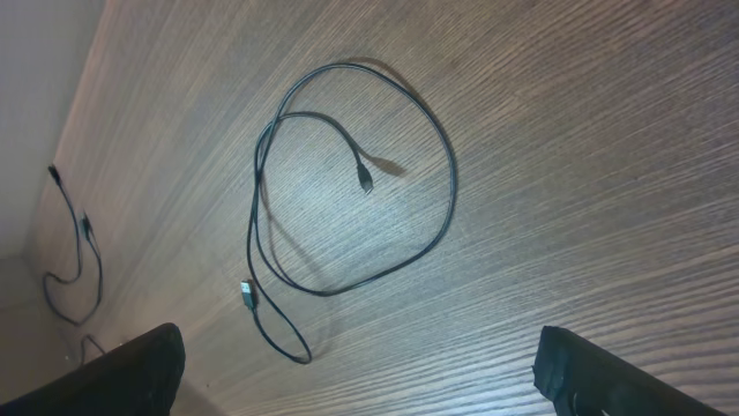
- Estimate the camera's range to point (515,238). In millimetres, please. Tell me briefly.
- The depth of point (515,238) is 253 mm.
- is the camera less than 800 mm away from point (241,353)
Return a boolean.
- true
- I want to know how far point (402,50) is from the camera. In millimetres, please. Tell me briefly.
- Point (402,50) lies at roughly 262 mm from the camera.
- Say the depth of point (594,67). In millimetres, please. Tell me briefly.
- By my estimate, point (594,67) is 207 mm from the camera.
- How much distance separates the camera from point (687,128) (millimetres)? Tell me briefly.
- The camera is separated from point (687,128) by 193 mm.
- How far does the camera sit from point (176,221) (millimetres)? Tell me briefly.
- Point (176,221) is at a depth of 467 mm.
